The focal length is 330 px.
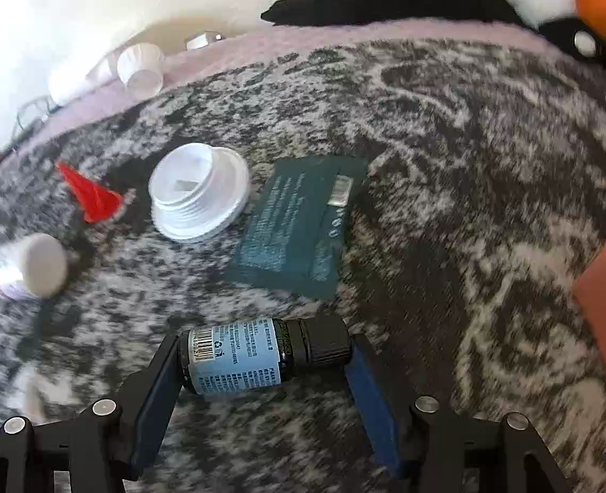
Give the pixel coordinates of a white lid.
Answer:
[197,193]

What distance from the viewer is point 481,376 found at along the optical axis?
105 millimetres

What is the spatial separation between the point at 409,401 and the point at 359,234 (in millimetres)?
88

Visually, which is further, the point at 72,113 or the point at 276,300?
the point at 72,113

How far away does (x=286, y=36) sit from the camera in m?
0.325

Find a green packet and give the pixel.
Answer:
(300, 228)

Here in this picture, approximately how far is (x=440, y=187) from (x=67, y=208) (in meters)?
0.266

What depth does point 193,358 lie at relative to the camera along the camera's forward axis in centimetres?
10.1

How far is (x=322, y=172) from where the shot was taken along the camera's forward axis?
16.7 centimetres

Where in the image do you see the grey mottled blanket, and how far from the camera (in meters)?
[458, 195], 0.154 meters

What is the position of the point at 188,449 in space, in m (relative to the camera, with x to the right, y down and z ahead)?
(-0.043, 0.080, 0.105)

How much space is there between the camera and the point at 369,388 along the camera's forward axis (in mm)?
86

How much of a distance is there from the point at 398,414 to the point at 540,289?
99mm

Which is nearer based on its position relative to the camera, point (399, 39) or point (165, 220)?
point (165, 220)

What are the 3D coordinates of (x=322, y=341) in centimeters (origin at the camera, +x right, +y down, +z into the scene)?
(0.7, 3.2, 10.8)

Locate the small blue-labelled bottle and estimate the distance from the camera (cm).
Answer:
(262, 355), 10.4 cm

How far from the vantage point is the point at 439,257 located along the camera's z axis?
13.7 cm

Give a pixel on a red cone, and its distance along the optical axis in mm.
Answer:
(92, 195), 189 mm

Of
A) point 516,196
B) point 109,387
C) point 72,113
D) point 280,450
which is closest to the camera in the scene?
point 280,450

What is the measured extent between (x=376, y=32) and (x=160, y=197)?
28.9 cm

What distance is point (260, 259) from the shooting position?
148mm

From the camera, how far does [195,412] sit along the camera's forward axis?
0.377 feet
